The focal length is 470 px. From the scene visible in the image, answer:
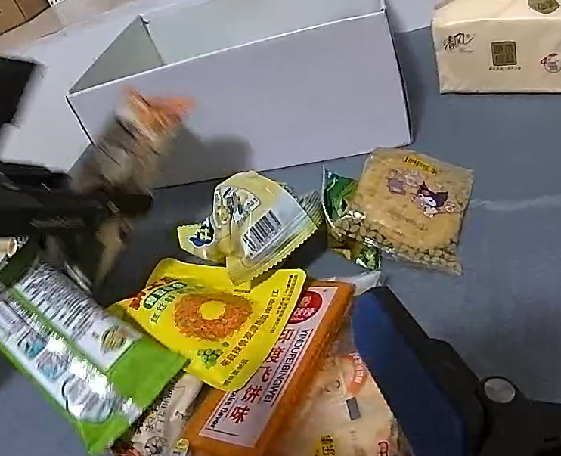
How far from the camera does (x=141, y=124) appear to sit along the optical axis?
290mm

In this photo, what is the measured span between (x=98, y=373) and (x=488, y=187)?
289 mm

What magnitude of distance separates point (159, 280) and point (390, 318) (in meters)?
0.24

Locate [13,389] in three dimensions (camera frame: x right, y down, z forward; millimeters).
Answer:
(-195, 133, 301)

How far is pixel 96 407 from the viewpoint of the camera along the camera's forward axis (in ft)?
0.77

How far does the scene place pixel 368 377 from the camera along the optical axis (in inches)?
9.11

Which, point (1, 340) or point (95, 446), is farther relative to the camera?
point (1, 340)

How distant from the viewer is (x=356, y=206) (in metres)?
0.28

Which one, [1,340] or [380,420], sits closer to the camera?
[380,420]

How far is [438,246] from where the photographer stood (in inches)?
11.03

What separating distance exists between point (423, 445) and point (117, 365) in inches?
8.10

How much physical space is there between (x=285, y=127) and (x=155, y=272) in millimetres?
157

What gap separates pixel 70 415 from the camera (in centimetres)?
23.3

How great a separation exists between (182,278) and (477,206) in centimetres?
21.8

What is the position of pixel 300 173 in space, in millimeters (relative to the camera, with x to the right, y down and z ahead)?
(17, -46, 398)

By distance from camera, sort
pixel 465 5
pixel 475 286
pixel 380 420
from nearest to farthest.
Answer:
pixel 380 420, pixel 475 286, pixel 465 5

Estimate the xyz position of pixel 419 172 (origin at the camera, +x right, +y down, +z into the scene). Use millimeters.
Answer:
(98, -35, 310)

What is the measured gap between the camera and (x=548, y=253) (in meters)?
0.27

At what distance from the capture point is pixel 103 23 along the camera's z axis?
580 mm

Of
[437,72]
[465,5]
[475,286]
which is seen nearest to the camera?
[475,286]

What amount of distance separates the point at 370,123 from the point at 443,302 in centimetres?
16.3

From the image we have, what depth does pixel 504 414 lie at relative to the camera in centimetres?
7.4
